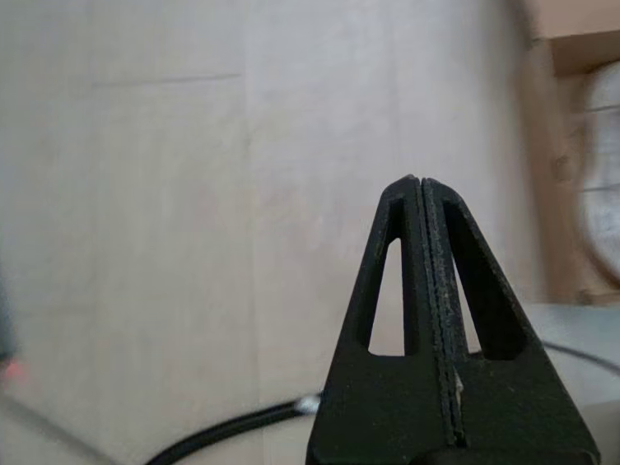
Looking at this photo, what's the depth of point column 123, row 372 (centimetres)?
Around 71.4 centimetres.
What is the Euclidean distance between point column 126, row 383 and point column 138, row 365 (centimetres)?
About 2.6 centimetres.
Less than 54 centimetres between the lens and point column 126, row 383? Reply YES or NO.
NO.
